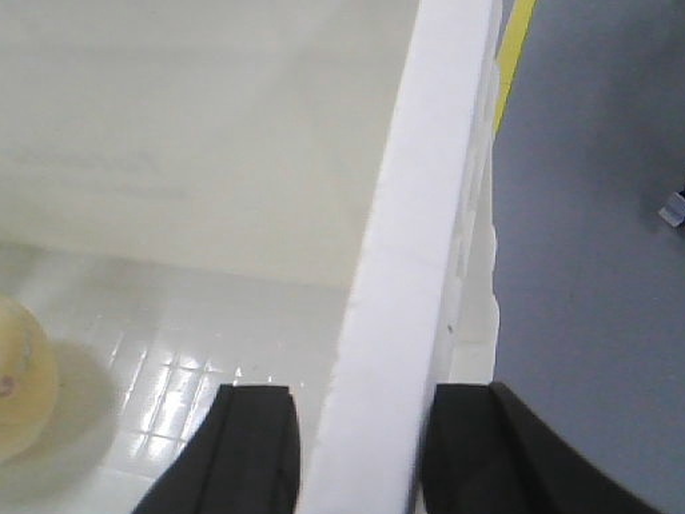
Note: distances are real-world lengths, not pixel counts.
**what is distance between the spot at (293, 88) and the spot at (638, 192)**
1.338 m

**For my depth test, please say which of the spot at (460, 265) and the spot at (231, 347) is the farther object.**
The spot at (231, 347)

**Calculate the distance from the spot at (460, 265) to the spot at (135, 259).**
0.291 m

**How far does the camera sit from the spot at (293, 88)?**
0.227 m

